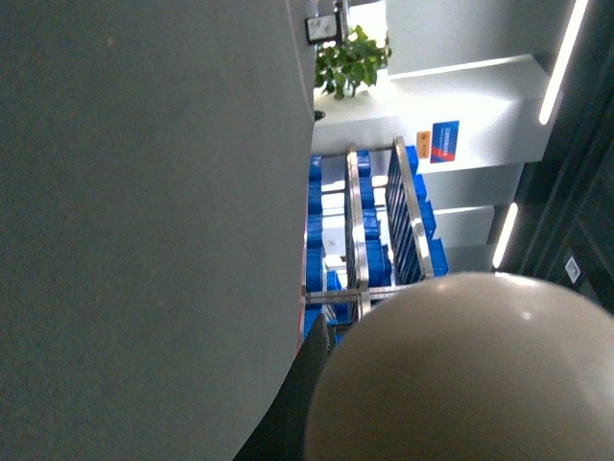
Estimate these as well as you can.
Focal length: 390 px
> Which one is more in the foreground, point 168,84 or point 202,48?
[A] point 202,48 [B] point 168,84
[B] point 168,84
> Tell me the distance from the camera to point 152,144.
[A] 17.7 cm [B] 95.1 cm [C] 54.3 cm [D] 31.0 cm
[D] 31.0 cm
> Is it point 531,394 or point 140,247 that's closer to the camera?
[A] point 140,247 [B] point 531,394
[B] point 531,394
